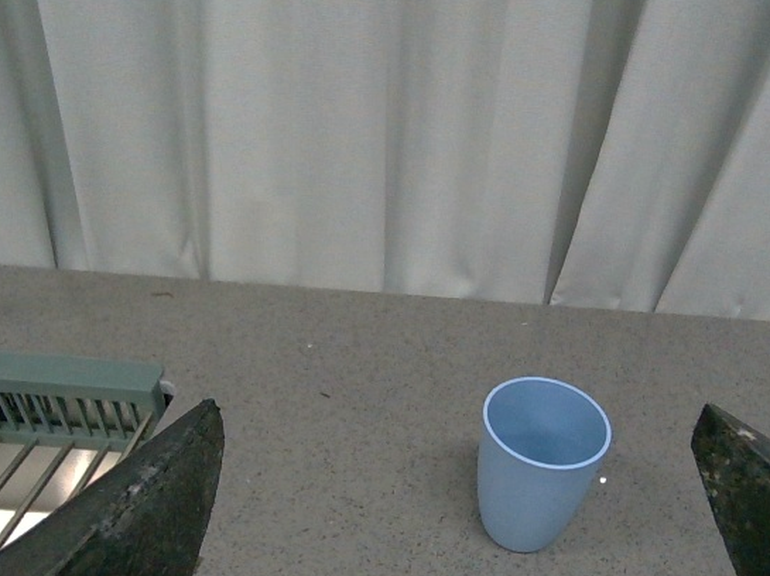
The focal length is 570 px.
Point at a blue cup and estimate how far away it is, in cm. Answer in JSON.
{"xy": [546, 442], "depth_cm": 40.1}
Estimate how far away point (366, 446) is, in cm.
46.4
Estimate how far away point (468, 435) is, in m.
0.480
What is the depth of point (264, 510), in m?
0.407
